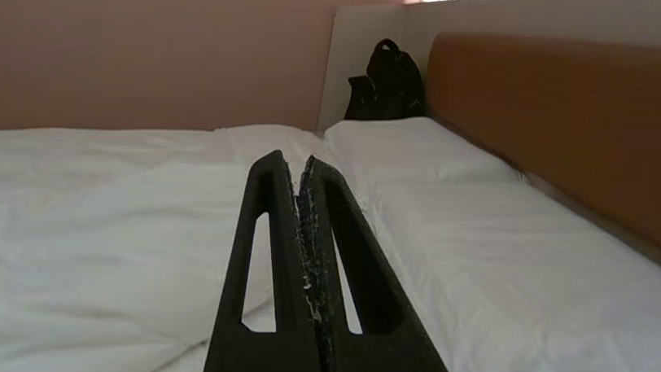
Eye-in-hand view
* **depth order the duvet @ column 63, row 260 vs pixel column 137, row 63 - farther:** pixel column 137, row 63
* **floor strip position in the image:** Floor strip not found.
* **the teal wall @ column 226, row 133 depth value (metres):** No teal wall visible.
